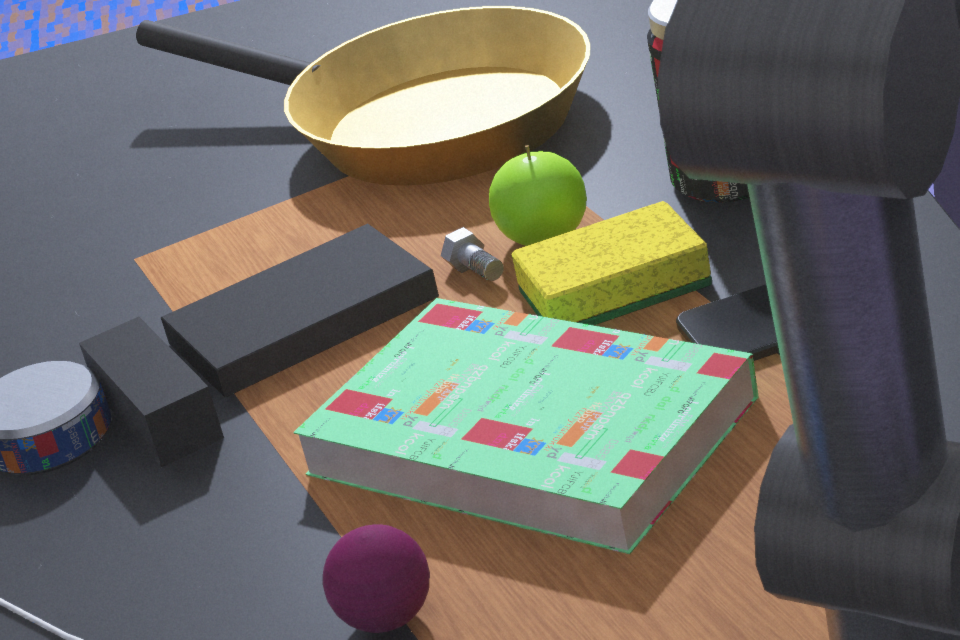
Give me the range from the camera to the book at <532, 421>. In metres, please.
1.18 m.

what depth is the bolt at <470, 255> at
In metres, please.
1.39 m.

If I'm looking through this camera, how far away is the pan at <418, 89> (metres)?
1.67 m.

